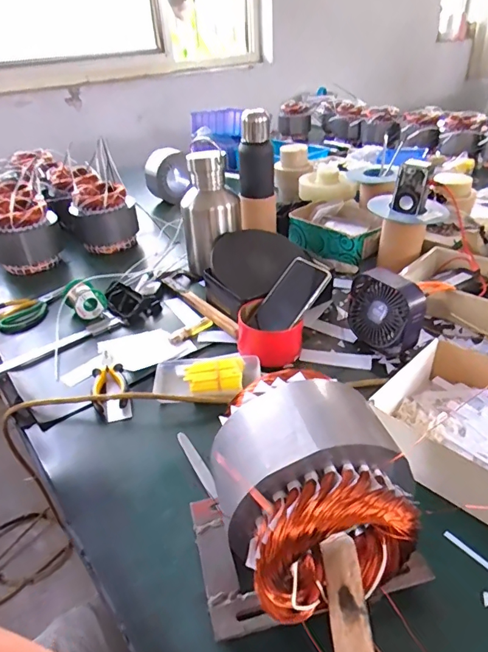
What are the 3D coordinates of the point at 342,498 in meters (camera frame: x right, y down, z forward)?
(0.065, 0.113, 0.294)

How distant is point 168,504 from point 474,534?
32.5 cm

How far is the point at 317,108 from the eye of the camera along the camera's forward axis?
2142 millimetres

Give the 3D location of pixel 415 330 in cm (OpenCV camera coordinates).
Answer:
(26.7, 0.7, 69.7)

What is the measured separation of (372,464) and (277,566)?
0.100m

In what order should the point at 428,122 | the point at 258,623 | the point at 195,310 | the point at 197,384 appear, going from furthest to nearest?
1. the point at 428,122
2. the point at 195,310
3. the point at 197,384
4. the point at 258,623

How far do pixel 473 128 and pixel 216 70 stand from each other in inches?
53.75

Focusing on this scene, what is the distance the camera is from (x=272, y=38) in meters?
2.487

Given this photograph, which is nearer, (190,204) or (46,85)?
(190,204)

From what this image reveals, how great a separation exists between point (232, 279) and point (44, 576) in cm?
101.2

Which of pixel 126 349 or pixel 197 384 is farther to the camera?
pixel 126 349

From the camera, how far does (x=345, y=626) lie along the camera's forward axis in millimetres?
313

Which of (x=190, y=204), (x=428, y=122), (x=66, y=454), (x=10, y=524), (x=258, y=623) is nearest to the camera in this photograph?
(x=258, y=623)

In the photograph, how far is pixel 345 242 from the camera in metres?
0.978

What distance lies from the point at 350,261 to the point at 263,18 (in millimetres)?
2083

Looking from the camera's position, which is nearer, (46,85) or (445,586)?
(445,586)

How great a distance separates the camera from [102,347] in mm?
779

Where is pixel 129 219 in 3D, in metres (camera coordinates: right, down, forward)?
(-0.291, -0.271, 1.142)

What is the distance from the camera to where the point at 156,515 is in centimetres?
49.4

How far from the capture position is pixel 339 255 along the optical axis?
1009mm

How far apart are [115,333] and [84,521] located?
38.1 cm

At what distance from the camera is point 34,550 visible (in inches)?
51.53

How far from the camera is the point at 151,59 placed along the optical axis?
2165 mm
